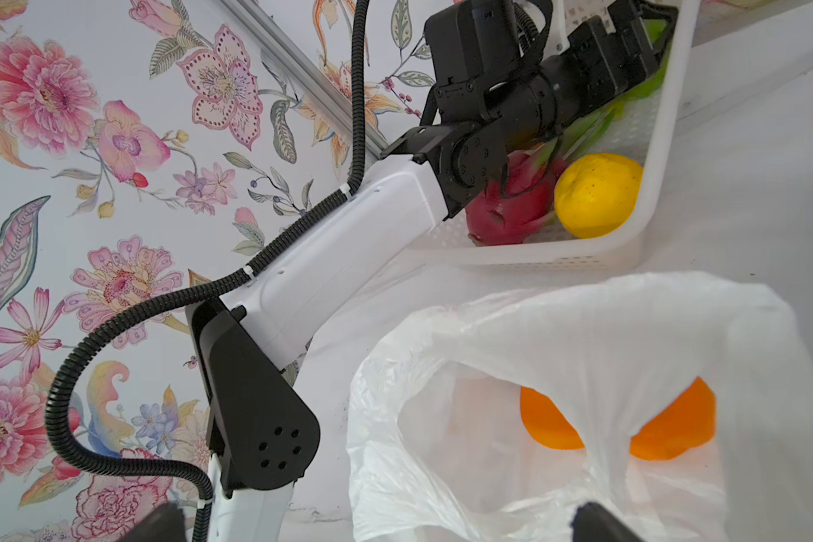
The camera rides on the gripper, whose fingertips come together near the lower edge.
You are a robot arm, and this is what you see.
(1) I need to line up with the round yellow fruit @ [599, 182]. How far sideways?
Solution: 20.2 cm right
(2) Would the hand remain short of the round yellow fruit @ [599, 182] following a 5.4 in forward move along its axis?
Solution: yes
